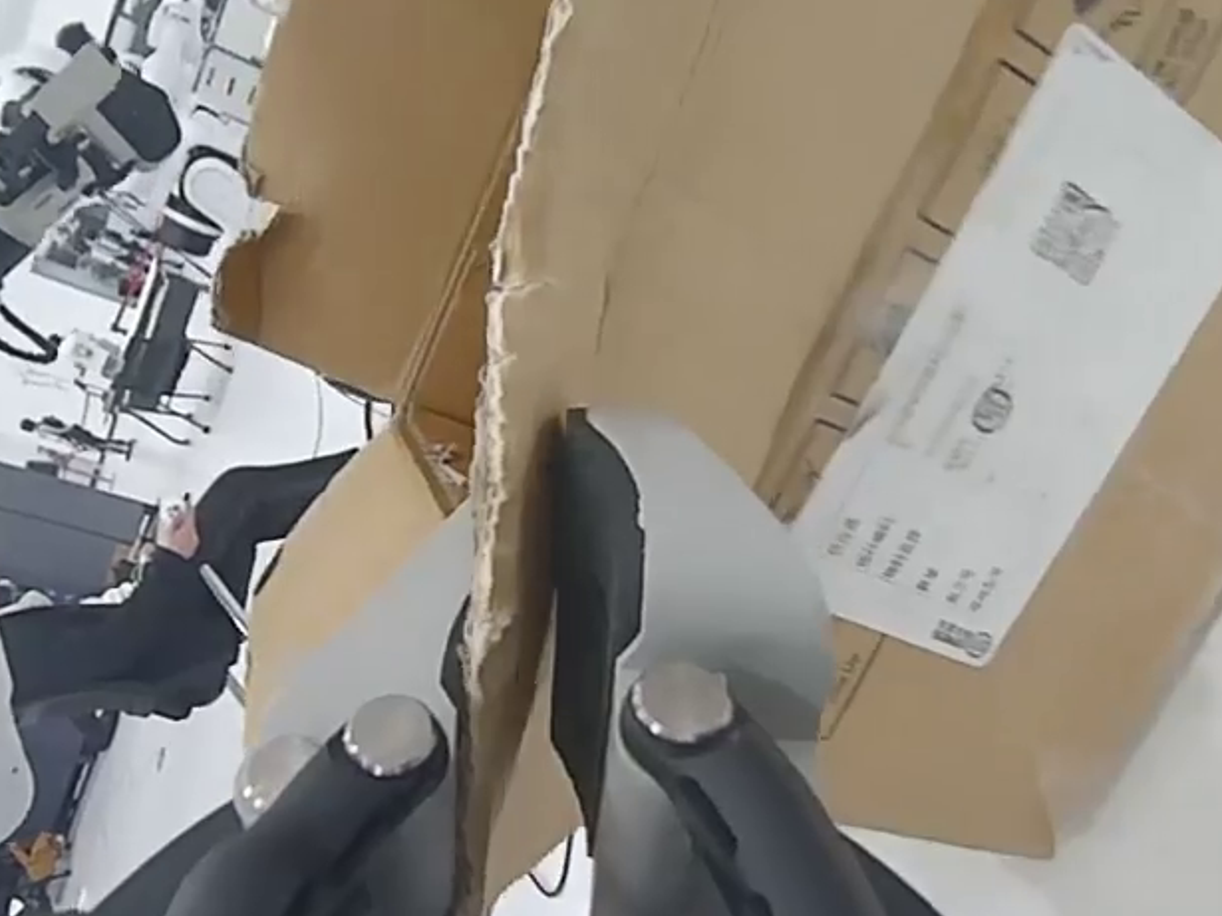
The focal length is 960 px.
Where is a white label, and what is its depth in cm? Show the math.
Location: (1107, 229)
Endpoints: (883, 633), (1177, 103)
Size in pixels = √((1177 - 883)² + (633 - 103)²) = 606 px
Real size ≈ 14.4 cm
Distance = focal length × real size / size in pixels = 960 × 14.4 / 606 = 22.8 cm
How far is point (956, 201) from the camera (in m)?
0.206
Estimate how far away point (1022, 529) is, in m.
0.246
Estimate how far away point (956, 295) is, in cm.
21.5
